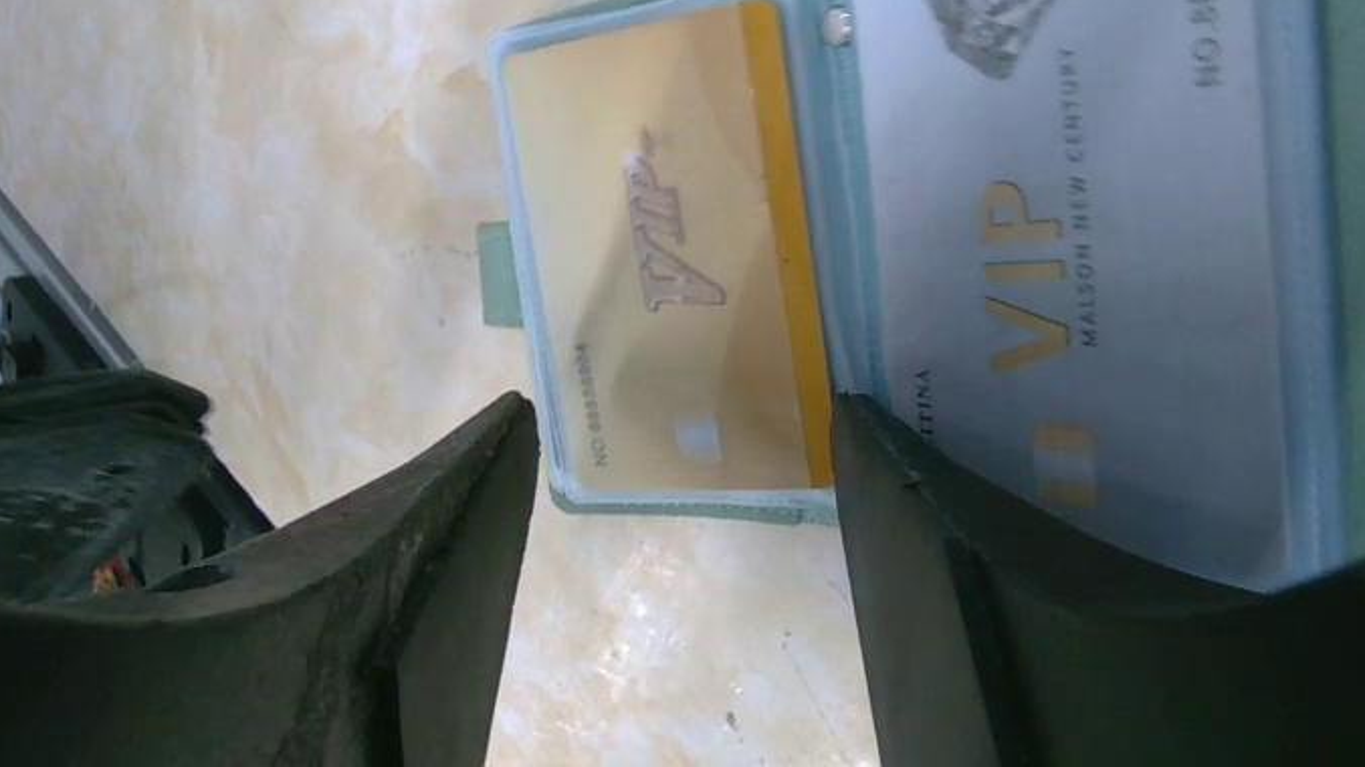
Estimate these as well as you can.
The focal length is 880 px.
Starting a slow downward pan at the top of the picture, which would a viewer see before the other: the silver VIP credit card at pixel x=1059, y=19 or the wallet?

the silver VIP credit card

Would shifting the gold card at pixel x=649, y=105 a little to the left in the picture bring it closer to the wallet there?

no

In the camera image, which one lacks the other on its right side: the gold card at pixel x=649, y=105 or the silver VIP credit card at pixel x=1059, y=19?

the silver VIP credit card

If the photo were flipped horizontally, which side would the wallet be on, right or left?

left

